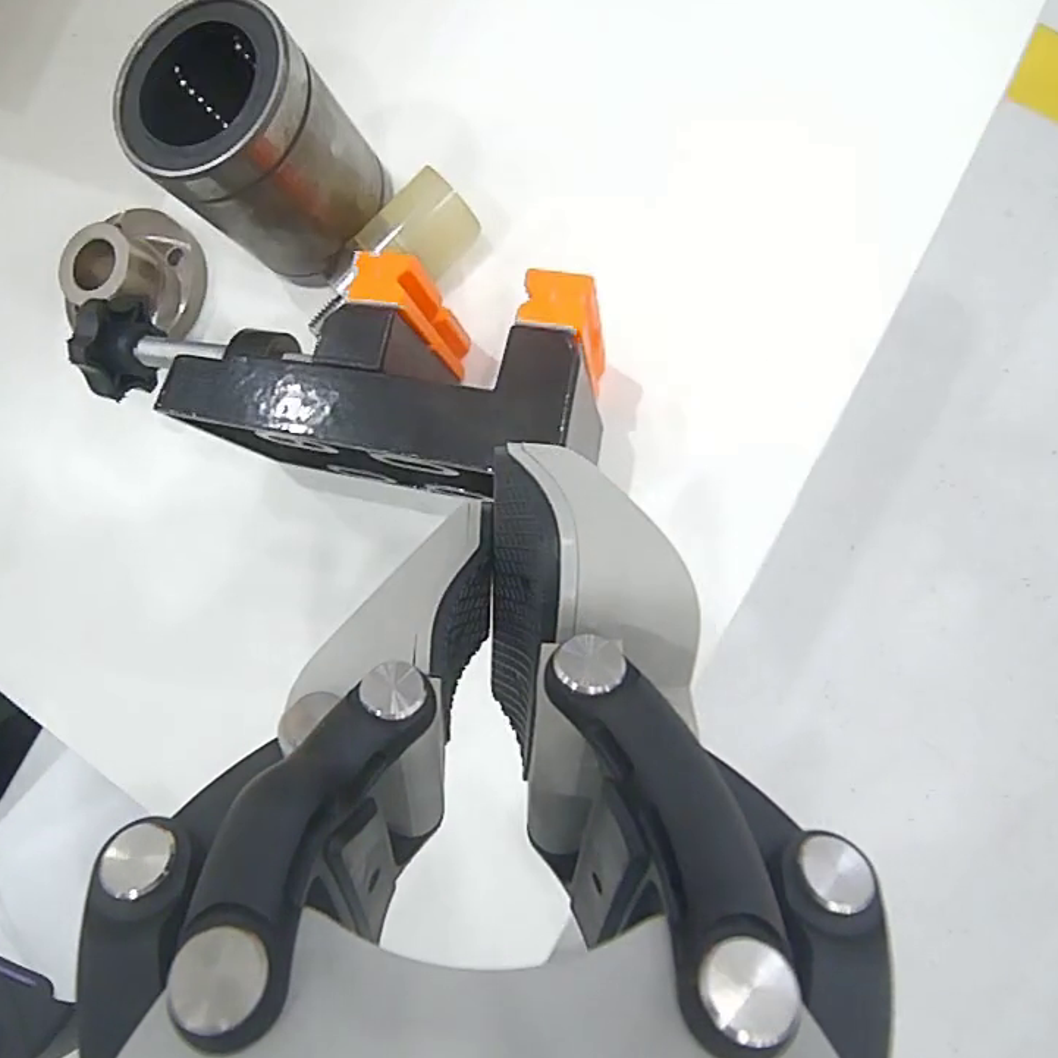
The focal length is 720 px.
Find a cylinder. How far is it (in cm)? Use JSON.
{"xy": [256, 122], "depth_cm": 16.9}
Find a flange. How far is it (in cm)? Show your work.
Location: (131, 270)
Edges: (62, 255), (207, 282)
Size in pixels = sqrt((207 - 62)^2 + (282 - 255)^2) = 147 px
Actual size: about 4.7 cm
Depth = focal length * actual size / size in pixels = 720 * 4.7 / 147 = 23.0 cm
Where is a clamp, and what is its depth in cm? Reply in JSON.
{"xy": [385, 401], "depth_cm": 16.2}
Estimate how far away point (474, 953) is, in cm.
20.3
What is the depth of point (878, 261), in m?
0.201
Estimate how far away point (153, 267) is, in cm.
23.8
